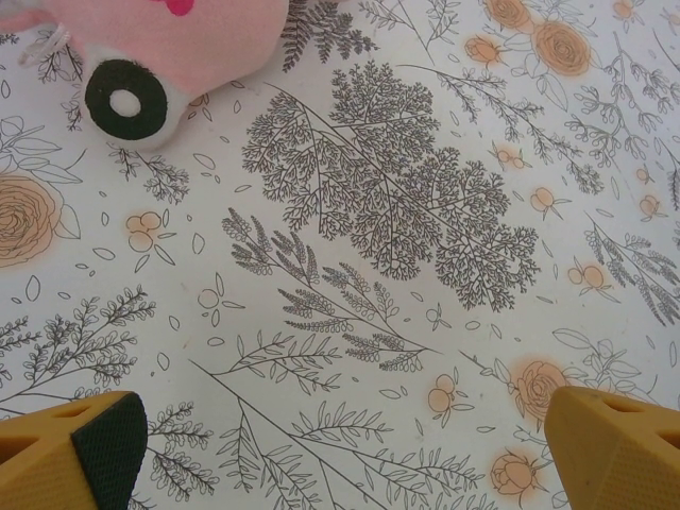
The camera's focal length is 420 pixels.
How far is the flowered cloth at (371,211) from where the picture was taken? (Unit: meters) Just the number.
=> 0.198
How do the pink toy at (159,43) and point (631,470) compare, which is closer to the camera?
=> point (631,470)
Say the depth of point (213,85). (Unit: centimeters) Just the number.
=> 17.5
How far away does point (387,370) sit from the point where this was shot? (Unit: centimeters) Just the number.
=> 18.0
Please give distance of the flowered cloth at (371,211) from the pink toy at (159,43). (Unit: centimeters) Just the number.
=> 10.9
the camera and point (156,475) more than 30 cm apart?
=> nope
